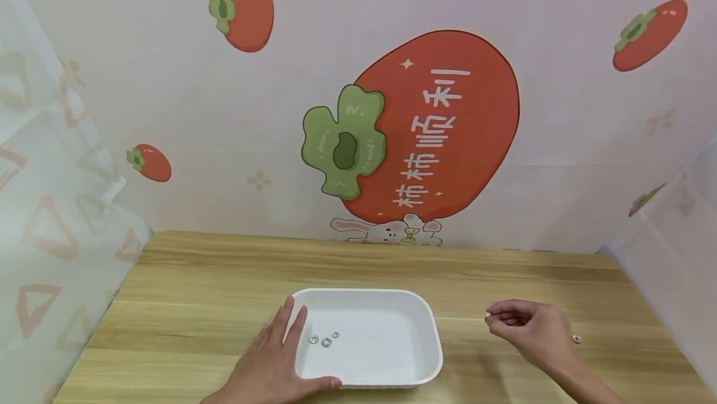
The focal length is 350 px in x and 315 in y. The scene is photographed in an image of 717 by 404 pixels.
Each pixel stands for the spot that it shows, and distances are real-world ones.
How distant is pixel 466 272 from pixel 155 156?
62.0 cm

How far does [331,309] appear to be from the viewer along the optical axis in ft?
1.92

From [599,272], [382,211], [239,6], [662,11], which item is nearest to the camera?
[239,6]

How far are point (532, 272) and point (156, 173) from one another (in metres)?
0.76

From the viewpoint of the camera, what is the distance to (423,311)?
1.862 ft

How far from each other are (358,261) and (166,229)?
422 mm

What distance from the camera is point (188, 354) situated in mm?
535

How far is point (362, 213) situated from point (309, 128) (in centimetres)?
22.1

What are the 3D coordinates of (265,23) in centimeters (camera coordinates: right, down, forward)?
(-10.8, -23.0, 40.4)

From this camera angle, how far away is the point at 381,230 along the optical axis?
71.7cm

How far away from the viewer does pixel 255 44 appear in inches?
16.43

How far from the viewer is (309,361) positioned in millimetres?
557

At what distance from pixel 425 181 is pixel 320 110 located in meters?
0.23

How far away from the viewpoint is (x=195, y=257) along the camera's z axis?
26.98 inches

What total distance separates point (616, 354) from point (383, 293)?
0.42 meters

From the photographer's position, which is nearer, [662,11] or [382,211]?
[662,11]

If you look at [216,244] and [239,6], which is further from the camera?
[216,244]

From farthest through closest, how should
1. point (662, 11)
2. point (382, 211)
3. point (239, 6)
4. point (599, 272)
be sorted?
1. point (599, 272)
2. point (382, 211)
3. point (662, 11)
4. point (239, 6)

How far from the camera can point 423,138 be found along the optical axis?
556 mm

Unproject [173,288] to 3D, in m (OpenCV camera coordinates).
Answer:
(-0.333, 0.175, 0.612)

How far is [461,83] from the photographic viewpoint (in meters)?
0.49

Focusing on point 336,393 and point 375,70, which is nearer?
point 375,70

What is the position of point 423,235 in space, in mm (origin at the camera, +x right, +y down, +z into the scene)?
(136, 78, 739)
